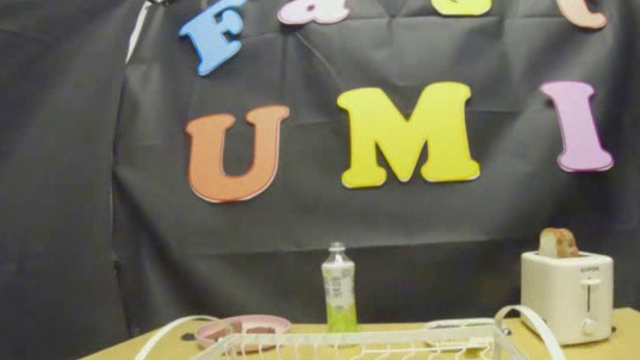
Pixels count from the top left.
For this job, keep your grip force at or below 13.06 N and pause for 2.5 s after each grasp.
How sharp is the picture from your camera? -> Slightly soft and low in detail.
Ranking the white toaster at (567, 296) and the pink plate at (242, 324) by distance from the camera, which comes out farther? -> pink plate
Depth to point (589, 24), please. [millimetres] No need to be exact. -> 954
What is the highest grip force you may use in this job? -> You may use a grip force of up to 13.06 N.
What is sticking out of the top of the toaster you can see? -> A slice of bread is sticking out of the top of the toaster.
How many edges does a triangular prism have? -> A triangular prism has nine edges.
More than 450 millimetres between the camera and point (373, 62)? True or false? -> True.
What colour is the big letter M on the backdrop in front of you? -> The letter M is yellow.
